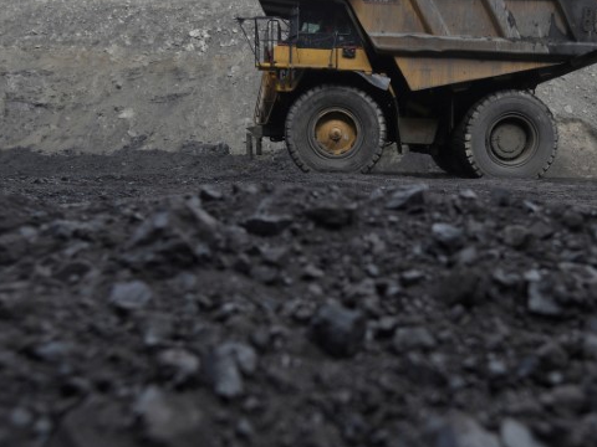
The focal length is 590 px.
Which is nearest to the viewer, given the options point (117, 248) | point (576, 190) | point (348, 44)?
point (117, 248)

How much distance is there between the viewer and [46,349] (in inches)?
68.0

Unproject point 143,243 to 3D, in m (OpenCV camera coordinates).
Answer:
(-0.59, 0.08, 2.38)

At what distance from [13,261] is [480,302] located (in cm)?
180

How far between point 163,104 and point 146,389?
12.5 metres

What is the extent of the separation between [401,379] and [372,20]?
592 cm

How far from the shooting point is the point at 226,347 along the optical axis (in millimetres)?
1765

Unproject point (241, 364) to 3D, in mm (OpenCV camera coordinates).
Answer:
(-158, 404, 1721)

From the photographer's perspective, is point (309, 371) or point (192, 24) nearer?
point (309, 371)

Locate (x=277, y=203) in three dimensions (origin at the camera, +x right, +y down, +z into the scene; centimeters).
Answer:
(-9, -9, 274)

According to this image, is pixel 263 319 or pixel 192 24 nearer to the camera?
pixel 263 319

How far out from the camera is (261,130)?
7837mm

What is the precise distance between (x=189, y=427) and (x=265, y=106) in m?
6.51

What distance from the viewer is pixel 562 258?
7.53 ft

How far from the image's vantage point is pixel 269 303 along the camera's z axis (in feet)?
6.82

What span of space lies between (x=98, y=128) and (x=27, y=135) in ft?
4.77

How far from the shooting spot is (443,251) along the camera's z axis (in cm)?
240

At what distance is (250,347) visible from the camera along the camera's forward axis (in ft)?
5.93

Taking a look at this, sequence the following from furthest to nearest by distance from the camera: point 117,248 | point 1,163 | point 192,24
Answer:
1. point 192,24
2. point 1,163
3. point 117,248

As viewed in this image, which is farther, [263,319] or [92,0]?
[92,0]

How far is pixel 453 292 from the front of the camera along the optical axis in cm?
207

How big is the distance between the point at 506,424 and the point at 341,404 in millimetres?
455

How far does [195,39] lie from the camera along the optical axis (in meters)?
15.0
